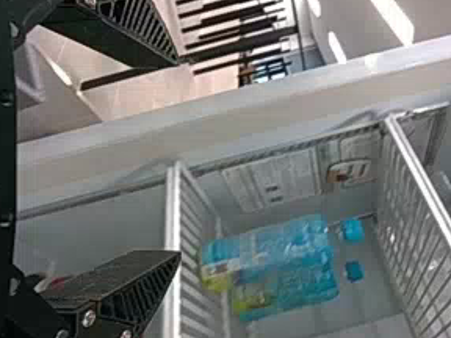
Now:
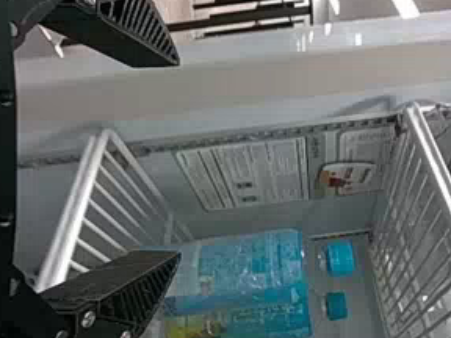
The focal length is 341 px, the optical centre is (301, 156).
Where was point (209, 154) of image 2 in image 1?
[245, 169]
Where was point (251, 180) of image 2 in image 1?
[277, 184]
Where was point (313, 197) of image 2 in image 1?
[325, 191]
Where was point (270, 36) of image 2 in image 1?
[283, 81]
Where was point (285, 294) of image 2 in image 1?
[318, 257]
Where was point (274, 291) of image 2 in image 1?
[310, 257]
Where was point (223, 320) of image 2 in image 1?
[271, 290]
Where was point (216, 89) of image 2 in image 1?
[250, 123]
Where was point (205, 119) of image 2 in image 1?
[243, 144]
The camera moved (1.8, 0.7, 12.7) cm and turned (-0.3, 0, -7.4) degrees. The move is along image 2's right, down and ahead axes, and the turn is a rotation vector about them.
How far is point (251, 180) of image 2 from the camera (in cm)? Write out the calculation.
Same point in image 1: (277, 184)
Lens distortion: small
Without the rotation = (277, 184) rotated by (0.3, 0, 7.4) degrees = (274, 179)
Disparity in x = 274 - 251 = 23 px
Pixels from centre = 274 - 301 = -27 px
Depth = (focal length * move right - pixels from centre * move ahead) / disparity = (341 * 1.8 - (-27) * 12.7) / 23 = (613.8 - (-342.9)) / 23 = 956.7 / 23 = 41.6 cm
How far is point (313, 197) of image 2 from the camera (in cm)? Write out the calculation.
Same point in image 1: (325, 191)
Lens distortion: small
Without the rotation = (325, 191) rotated by (0.3, 0, 7.4) degrees = (320, 192)
Disparity in x = 320 - 313 = 7 px, too small to triangulate
Depth by eye ~ 46.5 cm
